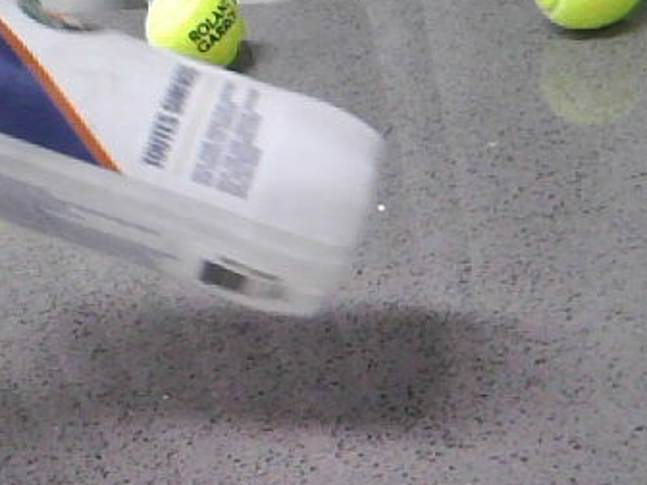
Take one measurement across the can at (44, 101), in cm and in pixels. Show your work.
Real span ~ 6.4 cm
Opposite edges: (5, 218), (70, 29)
Span in the image = sqrt((70 - 5)**2 + (218 - 29)**2) = 200 px
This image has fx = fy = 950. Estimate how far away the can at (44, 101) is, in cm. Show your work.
Depth = focal length * real span / span in the image = 950 * 6.4 / 200 = 30.4 cm
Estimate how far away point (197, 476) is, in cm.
38.5
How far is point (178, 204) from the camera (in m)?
0.299
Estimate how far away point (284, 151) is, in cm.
29.8
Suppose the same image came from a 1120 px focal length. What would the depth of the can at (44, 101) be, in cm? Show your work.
Depth = focal length * real span / span in the image = 1120 * 6.4 / 200 = 35.8 cm
